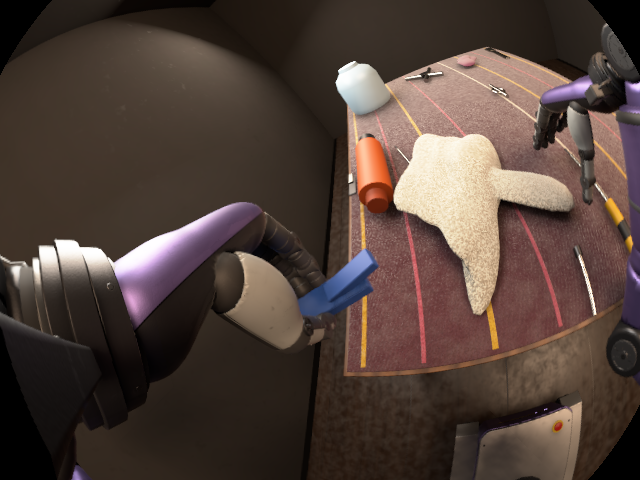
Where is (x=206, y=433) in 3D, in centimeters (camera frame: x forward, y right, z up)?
(56.2, -47.8, -81.5)

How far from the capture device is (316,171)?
2077mm

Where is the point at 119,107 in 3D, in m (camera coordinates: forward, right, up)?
(0.589, -0.985, 0.651)

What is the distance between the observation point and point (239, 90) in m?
1.409

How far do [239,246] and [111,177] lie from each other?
3.094ft

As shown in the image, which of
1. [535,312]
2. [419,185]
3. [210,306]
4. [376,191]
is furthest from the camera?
[376,191]

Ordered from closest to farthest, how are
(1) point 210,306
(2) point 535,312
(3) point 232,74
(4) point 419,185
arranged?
1. (1) point 210,306
2. (2) point 535,312
3. (4) point 419,185
4. (3) point 232,74

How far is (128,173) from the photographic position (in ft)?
2.104

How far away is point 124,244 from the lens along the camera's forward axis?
590 millimetres

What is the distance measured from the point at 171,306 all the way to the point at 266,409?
3.808 ft

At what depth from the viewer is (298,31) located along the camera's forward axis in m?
1.647

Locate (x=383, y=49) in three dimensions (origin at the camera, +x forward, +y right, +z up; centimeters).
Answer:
(174.1, 73.2, 219.5)

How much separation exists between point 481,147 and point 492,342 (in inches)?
18.77

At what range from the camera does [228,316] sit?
0.121 m

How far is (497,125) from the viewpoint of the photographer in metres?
0.470

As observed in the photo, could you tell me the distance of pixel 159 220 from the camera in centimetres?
74.4

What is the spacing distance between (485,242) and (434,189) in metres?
0.179

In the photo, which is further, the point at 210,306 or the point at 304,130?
the point at 304,130

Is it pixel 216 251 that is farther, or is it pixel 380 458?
pixel 380 458

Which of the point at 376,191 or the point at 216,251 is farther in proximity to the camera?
the point at 376,191

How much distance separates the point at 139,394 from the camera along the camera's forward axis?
5.1 cm

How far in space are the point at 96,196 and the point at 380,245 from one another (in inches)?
40.92

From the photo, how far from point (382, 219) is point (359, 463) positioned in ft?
4.057
